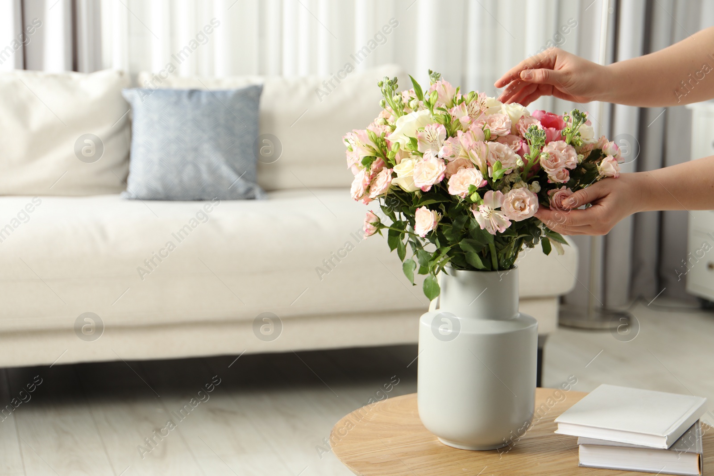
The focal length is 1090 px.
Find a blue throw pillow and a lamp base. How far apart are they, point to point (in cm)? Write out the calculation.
Blue throw pillow: at (193, 144), depth ≈ 292.1 cm
Lamp base: at (596, 319), depth ≈ 349.5 cm
Gap across the image ≈ 131.0 cm
Depth gap = 349.5 - 292.1 = 57.4 cm
Distance = sqrt(gap across the image^2 + depth gap^2) = sqrt(131.0^2 + 57.4^2) = 143.0 cm
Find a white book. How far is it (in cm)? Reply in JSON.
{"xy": [631, 415], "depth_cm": 173.3}
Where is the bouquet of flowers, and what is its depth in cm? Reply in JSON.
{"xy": [469, 175], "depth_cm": 166.2}
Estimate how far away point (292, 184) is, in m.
3.17
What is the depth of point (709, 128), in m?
3.48
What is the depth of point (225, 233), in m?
2.54
